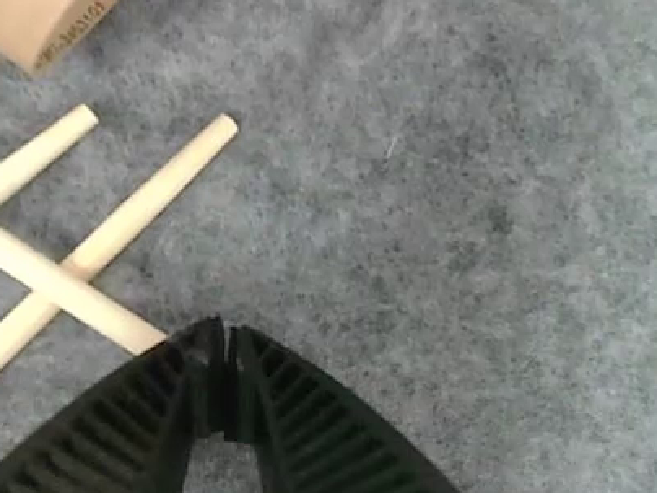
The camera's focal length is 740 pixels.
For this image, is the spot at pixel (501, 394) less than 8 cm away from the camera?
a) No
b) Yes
a)

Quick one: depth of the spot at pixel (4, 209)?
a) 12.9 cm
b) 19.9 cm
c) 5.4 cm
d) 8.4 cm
a)

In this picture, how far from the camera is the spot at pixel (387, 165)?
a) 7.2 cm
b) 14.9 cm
b)

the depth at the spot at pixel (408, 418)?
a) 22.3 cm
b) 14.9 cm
b)

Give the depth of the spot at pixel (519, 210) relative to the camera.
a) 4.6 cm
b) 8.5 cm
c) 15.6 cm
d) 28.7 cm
c)

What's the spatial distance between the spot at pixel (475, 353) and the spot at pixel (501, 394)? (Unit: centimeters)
1.0 cm

